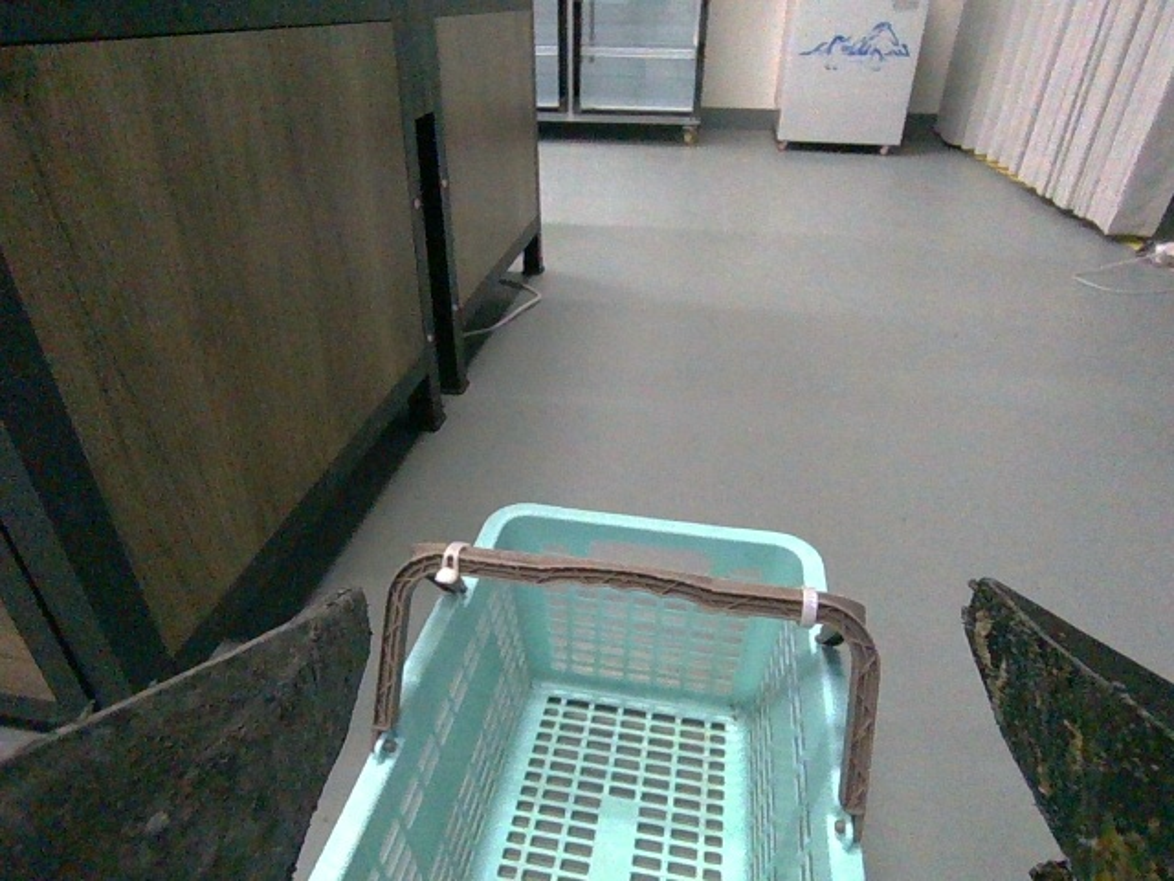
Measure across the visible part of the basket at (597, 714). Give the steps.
Physical size ≈ 28.4 cm
Edge pixels: (376, 692), (875, 692)
Size in pixels = 875 − 376 = 499 px
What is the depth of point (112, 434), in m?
0.513
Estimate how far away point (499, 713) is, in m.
0.618
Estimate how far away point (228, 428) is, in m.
0.641
